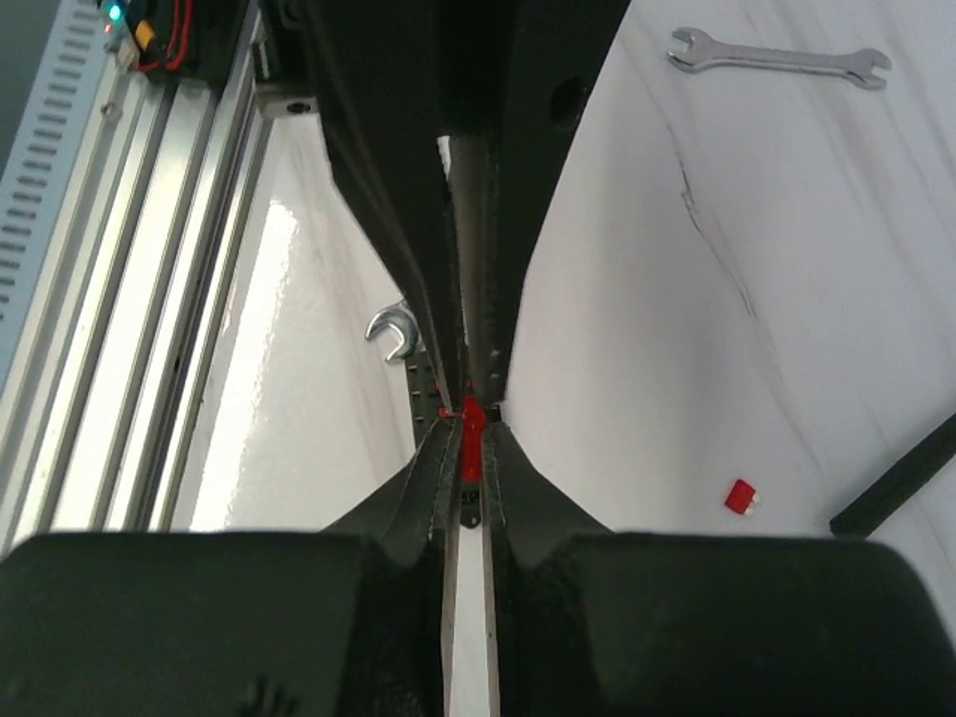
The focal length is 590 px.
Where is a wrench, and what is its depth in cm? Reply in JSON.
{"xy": [705, 53], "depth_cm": 40.8}
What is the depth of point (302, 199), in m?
0.380
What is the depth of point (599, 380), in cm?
36.5
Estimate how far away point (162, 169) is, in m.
0.381
